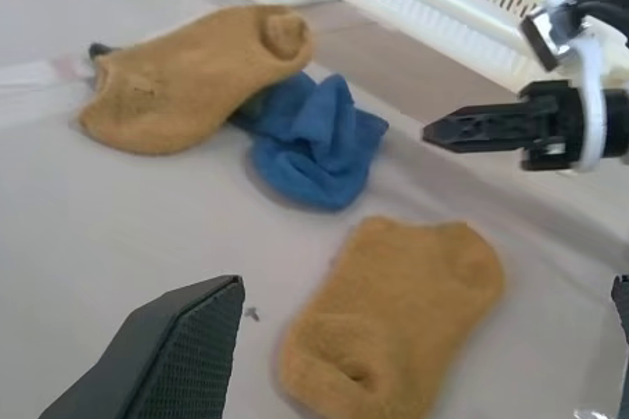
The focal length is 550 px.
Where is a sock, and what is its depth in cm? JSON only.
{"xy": [367, 354], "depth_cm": 24.3}
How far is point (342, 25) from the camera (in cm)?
59.8
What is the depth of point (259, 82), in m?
0.361
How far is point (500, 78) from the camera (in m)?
0.465
